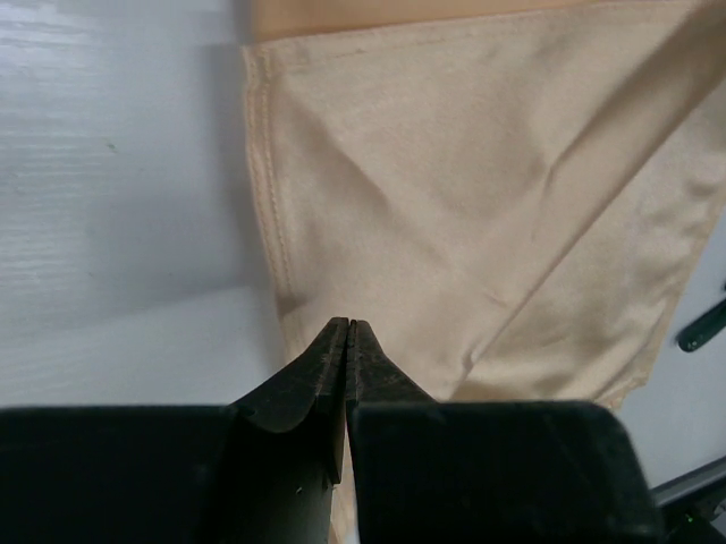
> distance left right from fingers to the cloth located at x=495, y=187? Measure in centimetres.
right 5.8
> how far away is the cloth located at x=495, y=187 from the camera in this shot
Measure in centimetres. Leave out the unit.
17.8
